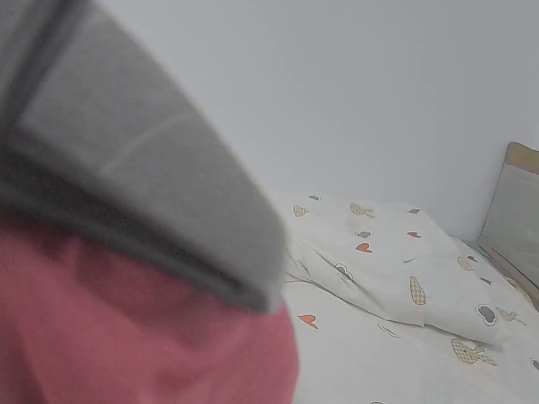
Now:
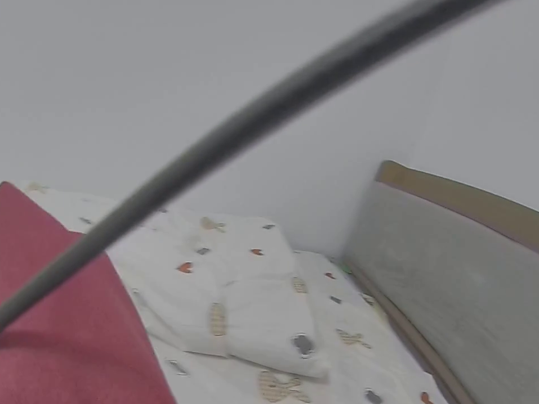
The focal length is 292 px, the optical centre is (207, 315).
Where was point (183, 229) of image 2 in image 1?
[339, 214]
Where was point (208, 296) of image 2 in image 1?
[401, 270]
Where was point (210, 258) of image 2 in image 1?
[376, 240]
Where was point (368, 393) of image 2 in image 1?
[533, 362]
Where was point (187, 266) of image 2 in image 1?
[365, 246]
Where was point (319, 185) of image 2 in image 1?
[453, 169]
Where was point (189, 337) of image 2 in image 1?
[393, 307]
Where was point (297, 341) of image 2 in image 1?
[481, 311]
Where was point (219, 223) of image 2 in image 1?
[367, 209]
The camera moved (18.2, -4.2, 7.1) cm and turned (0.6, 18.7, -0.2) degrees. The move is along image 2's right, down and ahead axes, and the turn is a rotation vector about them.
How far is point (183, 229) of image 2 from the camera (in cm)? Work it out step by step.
Match in image 1: (339, 214)
Lens distortion: too large to triangulate
Depth by eye ≈ 78.9 cm
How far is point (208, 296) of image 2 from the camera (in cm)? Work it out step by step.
Match in image 1: (401, 270)
Lens distortion: too large to triangulate
Depth by eye ≈ 48.0 cm
